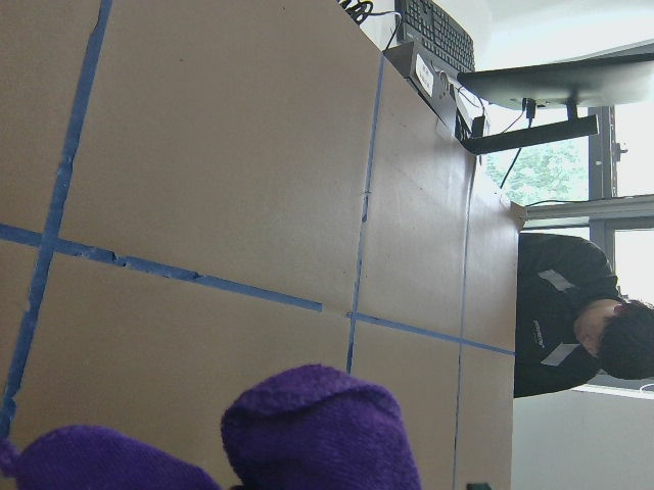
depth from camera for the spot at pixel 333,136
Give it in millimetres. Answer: 609 millimetres
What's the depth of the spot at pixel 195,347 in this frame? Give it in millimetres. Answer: 422 millimetres
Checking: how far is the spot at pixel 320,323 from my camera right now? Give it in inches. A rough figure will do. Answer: 23 inches
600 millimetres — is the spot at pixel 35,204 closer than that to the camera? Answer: Yes
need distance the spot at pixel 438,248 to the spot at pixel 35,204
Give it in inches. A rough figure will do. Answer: 27 inches
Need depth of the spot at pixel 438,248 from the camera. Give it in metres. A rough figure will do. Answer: 0.87 metres
